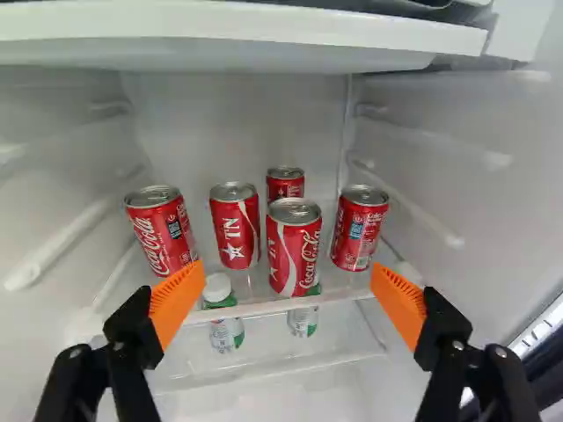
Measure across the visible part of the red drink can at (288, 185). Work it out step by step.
Real span: about 5.2 cm
Edge pixels: (266, 185), (303, 185)
Span in pixels = 303 - 266 = 37 px
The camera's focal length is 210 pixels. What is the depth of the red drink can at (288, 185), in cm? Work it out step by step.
Depth = focal length * real span / span in pixels = 210 * 5.2 / 37 = 29.5 cm
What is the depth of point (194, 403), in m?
0.41
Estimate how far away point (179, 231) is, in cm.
24.2
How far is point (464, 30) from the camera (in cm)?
12.7
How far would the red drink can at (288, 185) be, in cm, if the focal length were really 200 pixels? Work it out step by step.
Depth = focal length * real span / span in pixels = 200 * 5.2 / 37 = 28.1 cm
